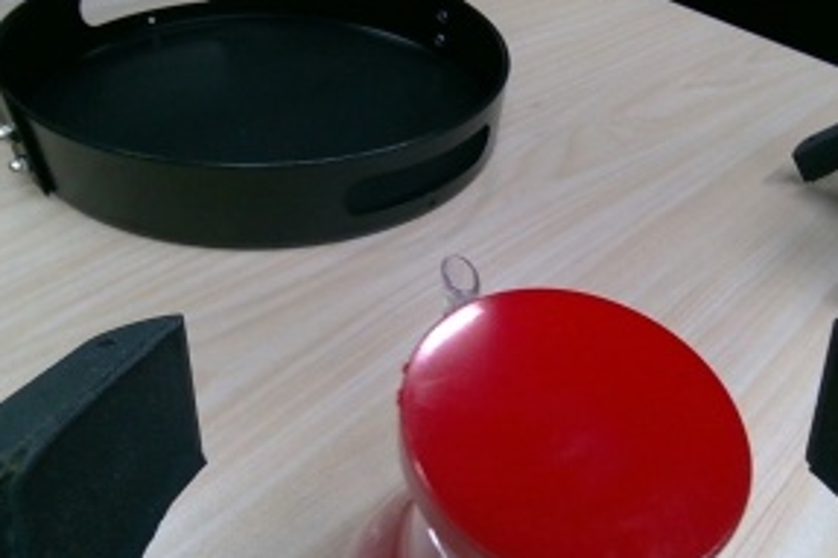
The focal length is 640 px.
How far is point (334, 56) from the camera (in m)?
0.40
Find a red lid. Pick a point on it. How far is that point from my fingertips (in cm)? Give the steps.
Where the fingertips would meet: pixel (497, 349), depth ≈ 11.4 cm
Red lid: pixel (573, 442), depth ≈ 7.7 cm
Ahead = object depth - fingertip depth = 7.7 - 11.4 = -3.7 cm
Right of the fingertips ≈ 0.6 cm
Down from the fingertips ≈ 0.9 cm
Distance = √(ahead² + right² + down²) = √((-3.7)² + 0.6² + 0.9²) = 3.9 cm
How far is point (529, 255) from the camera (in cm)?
28.3
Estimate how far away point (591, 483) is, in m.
0.07
